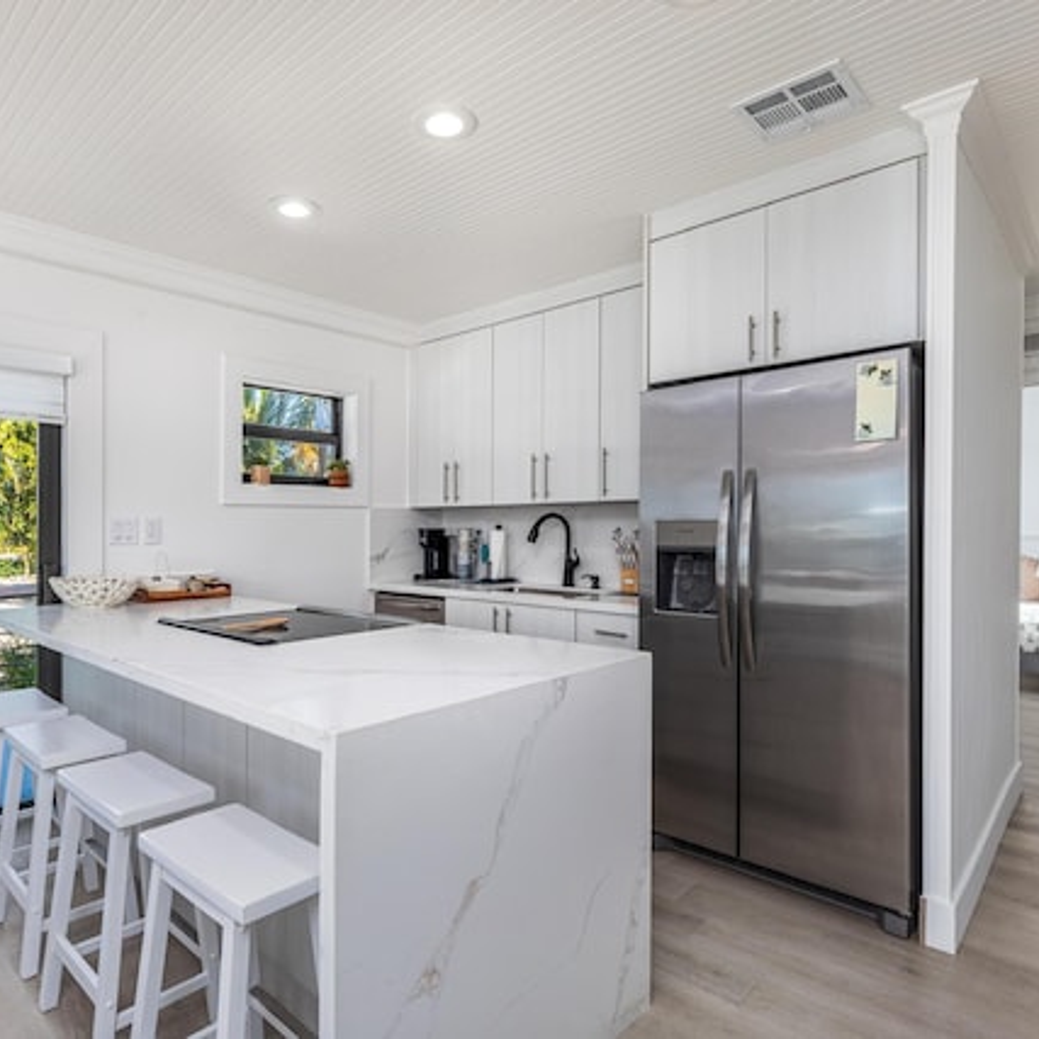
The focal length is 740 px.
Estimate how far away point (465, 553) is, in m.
4.383
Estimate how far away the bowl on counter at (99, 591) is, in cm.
279.5
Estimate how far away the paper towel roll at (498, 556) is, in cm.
423.0
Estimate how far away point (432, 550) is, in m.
4.402
